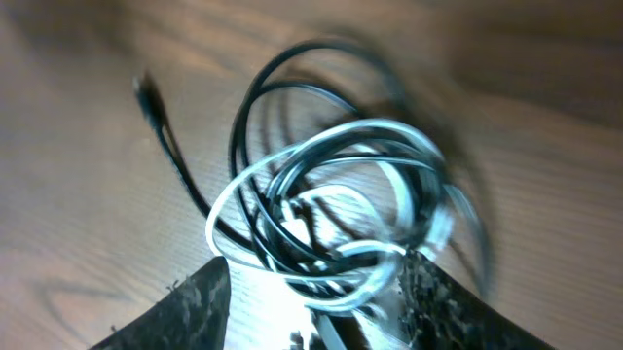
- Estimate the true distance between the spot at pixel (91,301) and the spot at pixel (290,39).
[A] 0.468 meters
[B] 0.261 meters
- [B] 0.261 meters
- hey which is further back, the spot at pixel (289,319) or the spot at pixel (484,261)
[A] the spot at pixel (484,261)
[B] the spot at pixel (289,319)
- [B] the spot at pixel (289,319)
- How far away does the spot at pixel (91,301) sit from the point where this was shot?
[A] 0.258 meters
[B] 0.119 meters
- [A] 0.258 meters
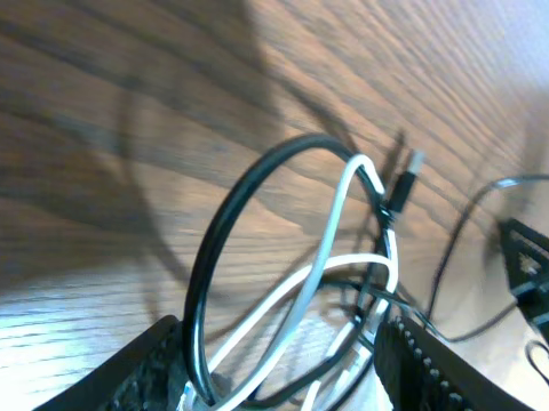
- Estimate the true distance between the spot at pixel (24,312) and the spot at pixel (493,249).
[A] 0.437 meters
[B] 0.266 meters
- [A] 0.437 meters
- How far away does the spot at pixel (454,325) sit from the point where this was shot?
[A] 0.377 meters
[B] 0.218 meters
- [A] 0.377 meters
